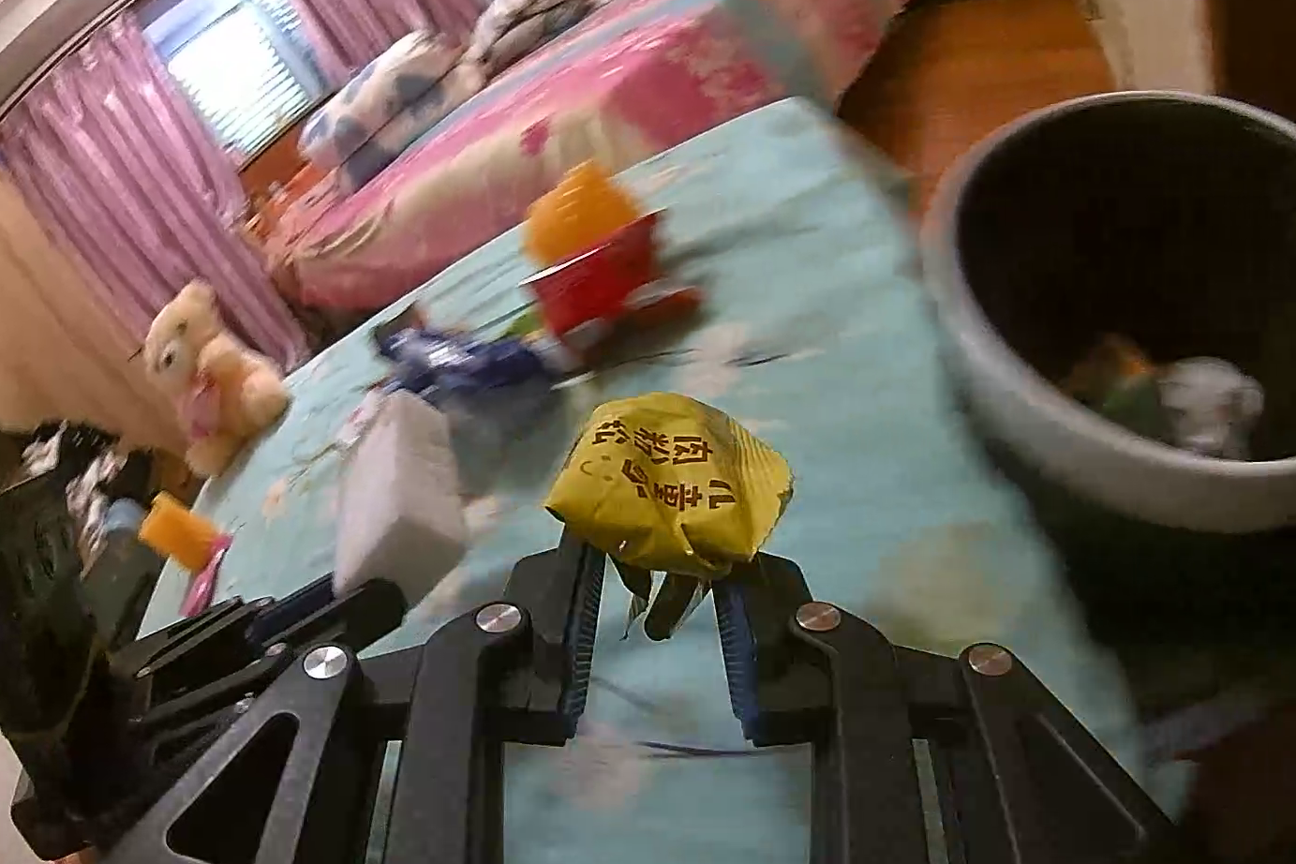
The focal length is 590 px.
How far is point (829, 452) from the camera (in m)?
0.187
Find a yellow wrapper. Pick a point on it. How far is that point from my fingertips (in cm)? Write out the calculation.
Where the fingertips would meet: at (655, 527), depth ≈ 12.9 cm
Yellow wrapper: at (662, 479), depth ≈ 9.5 cm
Forward = object depth - fingertip depth = 9.5 - 12.9 = -3.4 cm
Right of the fingertips ≈ 0.1 cm
Down from the fingertips ≈ -1.8 cm
Distance = √(forward² + right² + down²) = √((-3.4)² + 0.1² + (-1.8)²) = 3.8 cm
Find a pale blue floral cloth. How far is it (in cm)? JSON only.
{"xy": [656, 822], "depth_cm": 12.7}
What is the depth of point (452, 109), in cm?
163.4
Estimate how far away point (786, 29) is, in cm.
99.1
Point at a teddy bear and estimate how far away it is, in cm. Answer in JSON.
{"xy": [224, 390], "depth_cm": 56.5}
